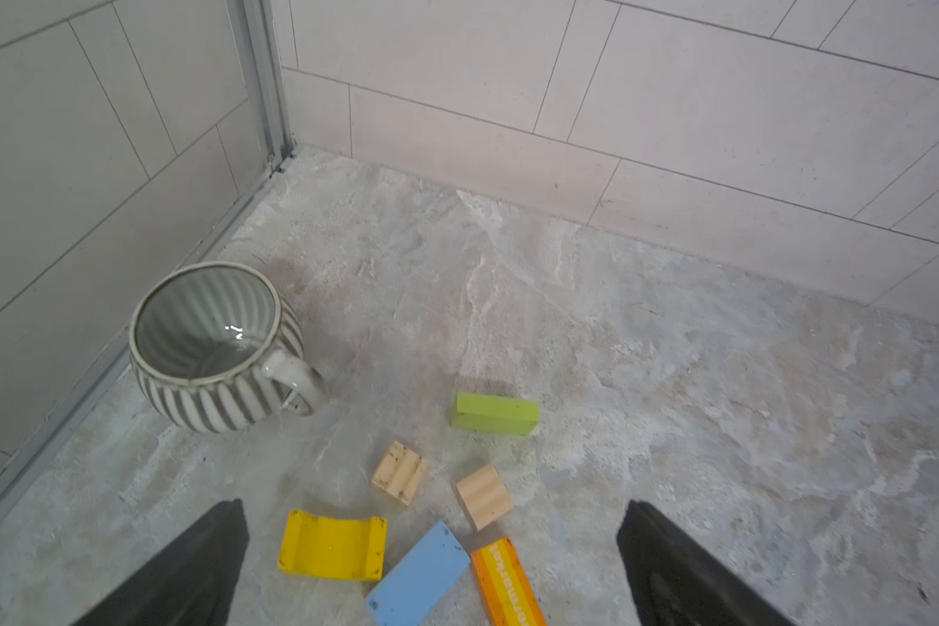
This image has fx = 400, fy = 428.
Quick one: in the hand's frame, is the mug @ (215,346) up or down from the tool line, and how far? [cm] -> down 7.9 cm
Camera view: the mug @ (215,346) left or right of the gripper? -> left
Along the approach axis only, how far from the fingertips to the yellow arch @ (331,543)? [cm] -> 9.4 cm
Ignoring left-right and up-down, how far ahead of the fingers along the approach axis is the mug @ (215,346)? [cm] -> 19.1 cm
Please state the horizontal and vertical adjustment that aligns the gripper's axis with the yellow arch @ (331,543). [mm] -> left 60 mm; down 150 mm
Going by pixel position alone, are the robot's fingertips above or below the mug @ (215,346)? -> below
